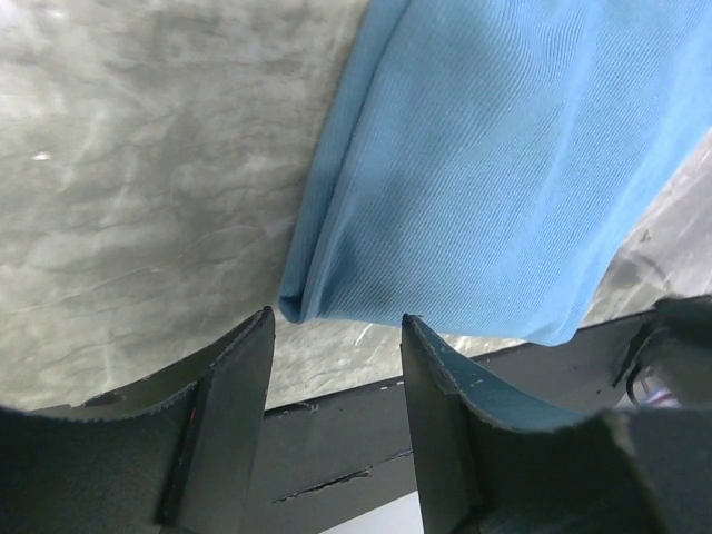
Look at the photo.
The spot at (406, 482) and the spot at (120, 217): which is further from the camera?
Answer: That would be the spot at (406, 482).
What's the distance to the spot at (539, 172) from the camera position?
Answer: Estimated at 164 millimeters.
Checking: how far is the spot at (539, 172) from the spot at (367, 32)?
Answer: Looks like 82 millimeters.
